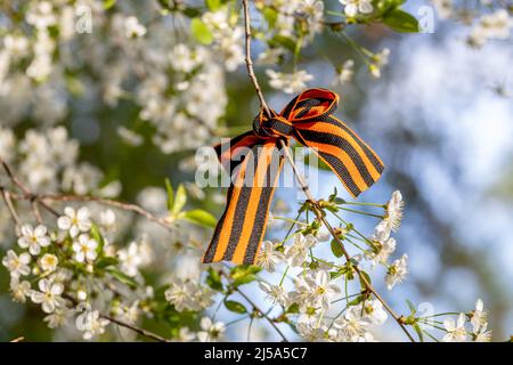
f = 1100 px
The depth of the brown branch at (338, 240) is 0.632m.
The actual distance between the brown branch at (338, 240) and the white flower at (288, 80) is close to 0.215m.
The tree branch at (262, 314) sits 0.738m from the camera.
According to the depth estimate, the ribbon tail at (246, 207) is 0.669m from the camera.
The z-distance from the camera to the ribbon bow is 0.677m.
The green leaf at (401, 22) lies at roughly 0.781m from the camera.
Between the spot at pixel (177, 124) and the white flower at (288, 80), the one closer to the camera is the white flower at (288, 80).
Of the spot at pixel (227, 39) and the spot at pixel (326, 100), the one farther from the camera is the spot at pixel (227, 39).
